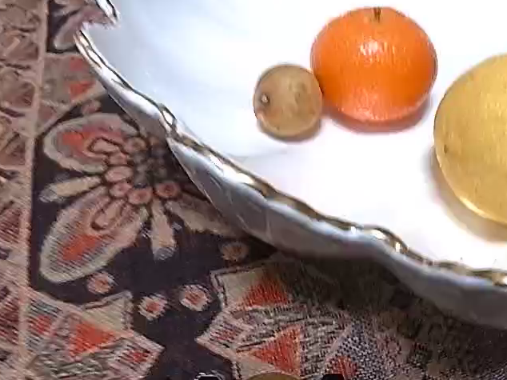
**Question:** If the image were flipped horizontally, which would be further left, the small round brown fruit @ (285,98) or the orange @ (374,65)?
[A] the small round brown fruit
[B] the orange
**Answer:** [B]

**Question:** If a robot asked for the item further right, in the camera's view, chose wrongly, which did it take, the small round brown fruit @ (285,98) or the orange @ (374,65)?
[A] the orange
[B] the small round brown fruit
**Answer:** [B]

